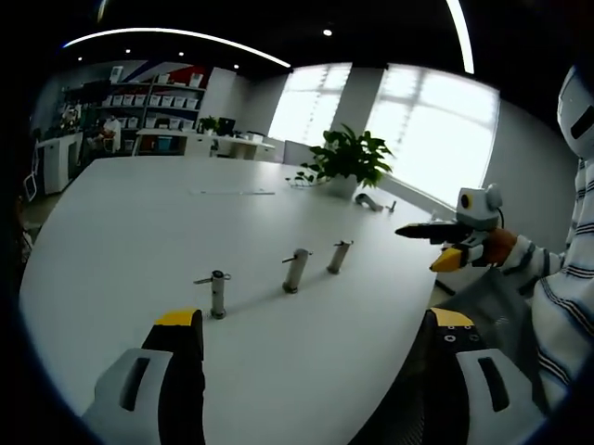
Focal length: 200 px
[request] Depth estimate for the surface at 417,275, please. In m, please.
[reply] Maybe 0.43 metres.
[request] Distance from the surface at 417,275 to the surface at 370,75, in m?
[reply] They're about 3.15 metres apart.
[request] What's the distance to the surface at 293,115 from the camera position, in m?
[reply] 3.53 metres, roughly.
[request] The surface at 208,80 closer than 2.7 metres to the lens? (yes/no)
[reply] No
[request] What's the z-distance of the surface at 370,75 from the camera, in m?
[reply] The depth is 2.27 metres.
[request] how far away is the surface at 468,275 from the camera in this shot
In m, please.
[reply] The surface at 468,275 sits about 1.68 metres away.
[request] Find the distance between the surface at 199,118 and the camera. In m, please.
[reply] Somewhere near 3.90 metres.
